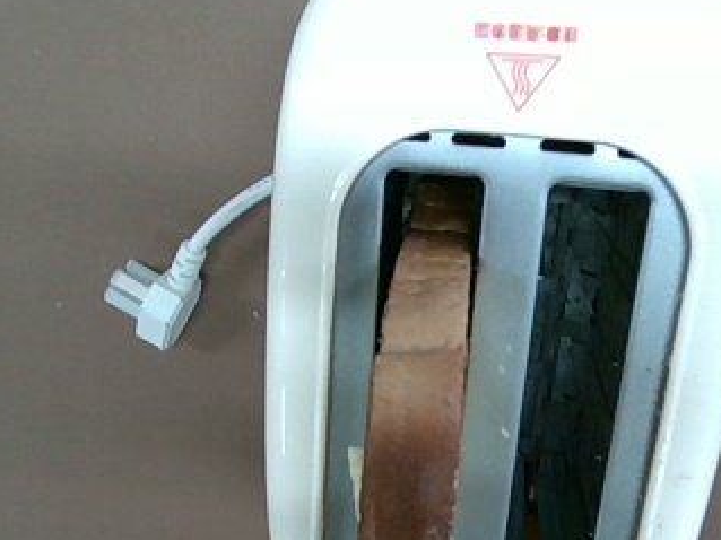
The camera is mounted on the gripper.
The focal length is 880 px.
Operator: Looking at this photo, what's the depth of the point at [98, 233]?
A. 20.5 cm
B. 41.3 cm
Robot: B.
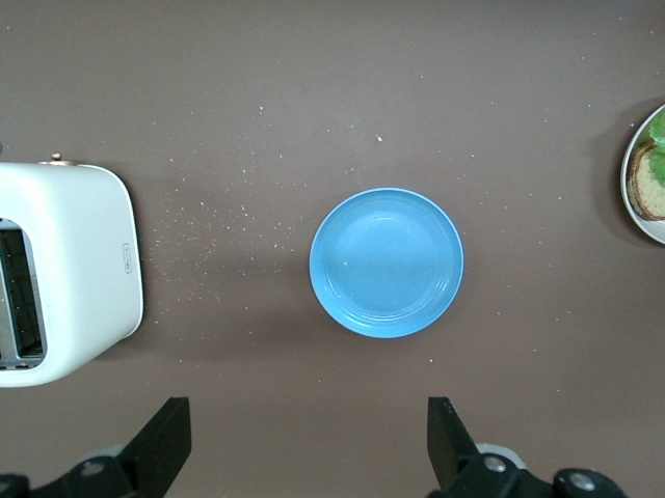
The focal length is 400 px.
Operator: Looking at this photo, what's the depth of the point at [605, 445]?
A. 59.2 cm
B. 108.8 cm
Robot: A.
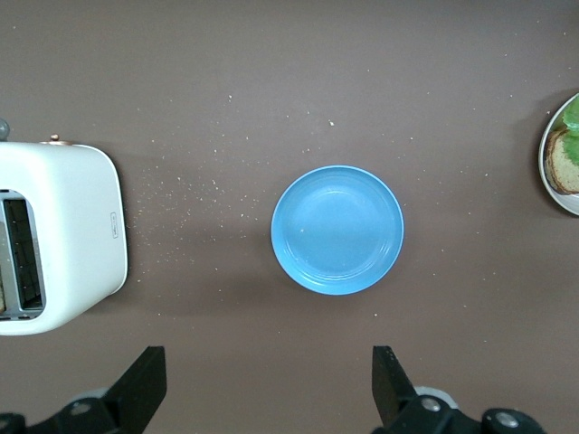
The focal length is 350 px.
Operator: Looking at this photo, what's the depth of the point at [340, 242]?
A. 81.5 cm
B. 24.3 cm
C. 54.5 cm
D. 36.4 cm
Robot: C.
